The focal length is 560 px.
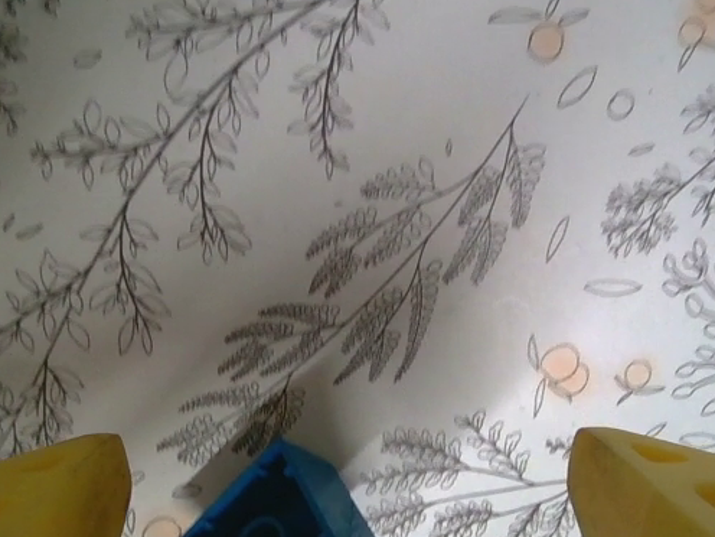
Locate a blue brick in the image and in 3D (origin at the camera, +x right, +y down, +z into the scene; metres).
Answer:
[287, 536], at (-0.013, 0.050, 0.105)

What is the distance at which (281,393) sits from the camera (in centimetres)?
12.7

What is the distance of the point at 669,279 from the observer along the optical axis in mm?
136

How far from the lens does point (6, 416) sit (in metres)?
0.119

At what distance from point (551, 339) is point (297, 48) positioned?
0.288ft

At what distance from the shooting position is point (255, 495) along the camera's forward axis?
4.41 inches

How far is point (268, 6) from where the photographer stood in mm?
114

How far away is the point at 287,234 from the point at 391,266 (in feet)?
0.079

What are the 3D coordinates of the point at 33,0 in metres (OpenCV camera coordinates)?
(-0.065, -0.054, 0.108)

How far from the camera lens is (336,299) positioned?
125 mm

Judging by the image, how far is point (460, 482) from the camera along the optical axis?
0.137 metres

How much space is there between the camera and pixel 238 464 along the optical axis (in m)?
0.128

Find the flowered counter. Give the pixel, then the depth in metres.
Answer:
(348, 120), 0.120 metres

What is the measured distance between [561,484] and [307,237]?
0.087 m

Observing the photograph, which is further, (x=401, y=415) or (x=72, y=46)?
(x=401, y=415)

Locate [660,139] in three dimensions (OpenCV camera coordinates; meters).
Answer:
(0.070, -0.030, 0.131)

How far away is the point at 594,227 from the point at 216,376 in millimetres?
93

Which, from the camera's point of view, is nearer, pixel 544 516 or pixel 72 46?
pixel 72 46
